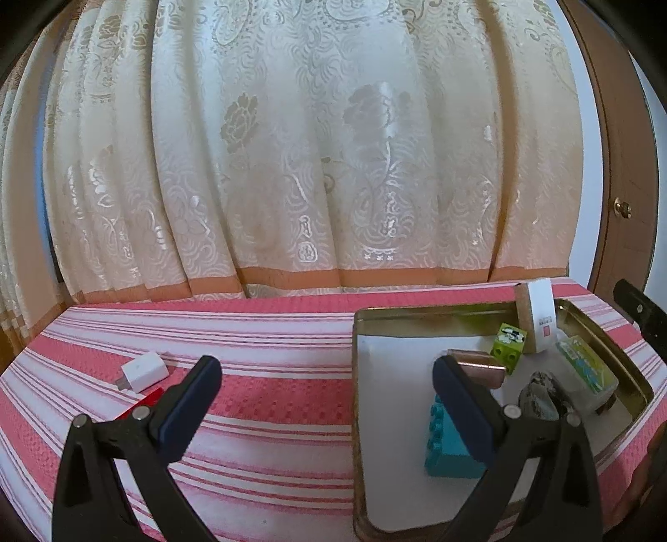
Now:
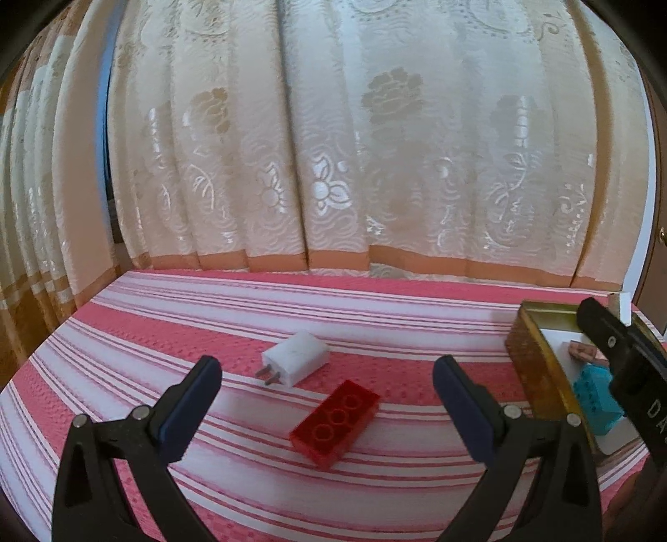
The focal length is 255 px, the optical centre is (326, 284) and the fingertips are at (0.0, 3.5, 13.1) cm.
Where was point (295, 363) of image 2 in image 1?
[136, 374]
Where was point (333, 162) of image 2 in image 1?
[186, 201]
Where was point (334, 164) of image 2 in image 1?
[187, 201]
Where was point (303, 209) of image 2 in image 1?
[176, 243]
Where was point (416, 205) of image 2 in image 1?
[270, 224]
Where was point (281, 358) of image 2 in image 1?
[129, 370]
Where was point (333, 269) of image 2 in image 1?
[211, 293]
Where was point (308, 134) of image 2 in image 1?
[164, 179]
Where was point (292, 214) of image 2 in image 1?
[168, 250]
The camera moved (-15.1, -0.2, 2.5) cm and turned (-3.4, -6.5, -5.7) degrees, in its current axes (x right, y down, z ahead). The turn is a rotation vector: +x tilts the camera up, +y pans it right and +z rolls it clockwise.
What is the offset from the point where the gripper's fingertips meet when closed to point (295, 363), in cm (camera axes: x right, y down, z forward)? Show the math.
Match in image 1: (136, 374)
Lens distortion: too large to triangulate
Depth by eye ≈ 19.5 cm
Right of the camera ≈ -2.5 cm
Down from the camera ≈ 6.2 cm
Offset = (right, down, depth) - fingertips = (-2.5, 6.2, 19.5) - (0.0, 3.5, 13.1) = (-2.5, 2.7, 6.4) cm
Would closing now pinch that exact spot? no
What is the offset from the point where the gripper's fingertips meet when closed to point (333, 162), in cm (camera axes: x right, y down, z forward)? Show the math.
Match in image 1: (186, 201)
Lens distortion: too large to triangulate
Depth by eye ≈ 28.4 cm
Right of the camera ≈ 0.8 cm
Down from the camera ≈ -14.8 cm
Offset = (right, down, depth) - fingertips = (0.8, -14.8, 28.4) - (0.0, 3.5, 13.1) = (0.8, -18.3, 15.3) cm
Would closing now pinch that exact spot? no
